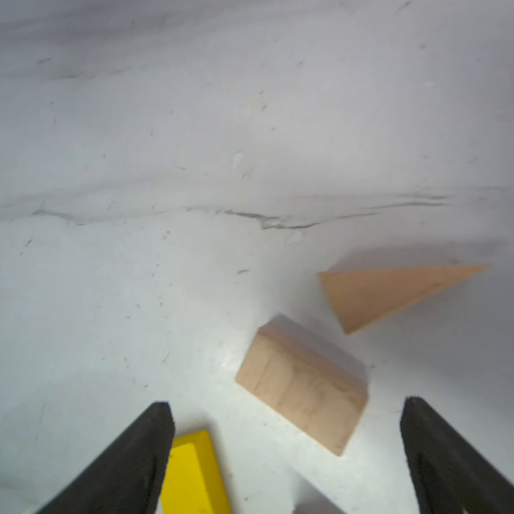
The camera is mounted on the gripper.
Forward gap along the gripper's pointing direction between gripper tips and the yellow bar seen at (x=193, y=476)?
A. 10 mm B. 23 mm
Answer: B. 23 mm
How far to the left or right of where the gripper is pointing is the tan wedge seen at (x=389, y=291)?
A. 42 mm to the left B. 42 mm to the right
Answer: B. 42 mm to the right
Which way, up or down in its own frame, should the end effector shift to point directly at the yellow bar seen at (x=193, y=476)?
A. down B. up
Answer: A. down
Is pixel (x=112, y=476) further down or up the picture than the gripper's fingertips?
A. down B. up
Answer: A. down
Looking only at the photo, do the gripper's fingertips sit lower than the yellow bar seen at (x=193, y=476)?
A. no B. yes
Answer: A. no
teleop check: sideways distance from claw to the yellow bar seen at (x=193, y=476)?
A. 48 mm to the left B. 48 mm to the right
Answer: A. 48 mm to the left
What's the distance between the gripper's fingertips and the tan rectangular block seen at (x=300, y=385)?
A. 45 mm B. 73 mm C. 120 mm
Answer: A. 45 mm
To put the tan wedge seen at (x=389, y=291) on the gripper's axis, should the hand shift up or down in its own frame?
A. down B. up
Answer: B. up
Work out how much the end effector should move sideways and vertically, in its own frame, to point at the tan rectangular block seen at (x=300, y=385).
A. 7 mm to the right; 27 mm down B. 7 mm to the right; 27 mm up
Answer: A. 7 mm to the right; 27 mm down
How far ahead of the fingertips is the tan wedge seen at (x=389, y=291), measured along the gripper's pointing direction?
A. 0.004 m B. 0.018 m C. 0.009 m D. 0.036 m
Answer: D. 0.036 m
